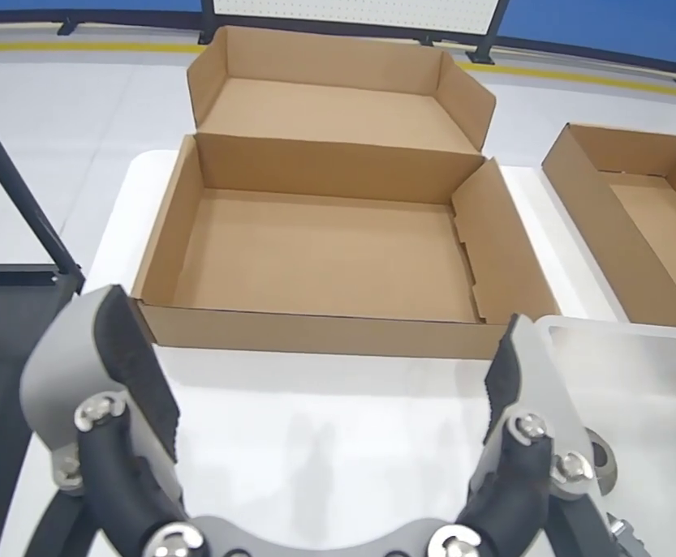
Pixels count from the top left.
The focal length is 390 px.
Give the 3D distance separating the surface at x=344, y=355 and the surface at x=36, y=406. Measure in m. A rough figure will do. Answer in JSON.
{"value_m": 0.27}

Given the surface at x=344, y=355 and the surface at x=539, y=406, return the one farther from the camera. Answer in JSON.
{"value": "surface at x=344, y=355"}

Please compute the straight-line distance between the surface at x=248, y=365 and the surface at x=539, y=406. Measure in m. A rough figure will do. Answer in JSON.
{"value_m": 0.26}

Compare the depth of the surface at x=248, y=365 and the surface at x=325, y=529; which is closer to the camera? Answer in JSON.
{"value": "surface at x=325, y=529"}

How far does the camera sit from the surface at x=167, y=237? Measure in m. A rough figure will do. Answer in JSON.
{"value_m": 0.32}

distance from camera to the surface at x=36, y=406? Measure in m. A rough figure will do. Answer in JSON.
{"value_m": 0.08}

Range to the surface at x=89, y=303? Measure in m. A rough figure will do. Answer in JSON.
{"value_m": 0.09}

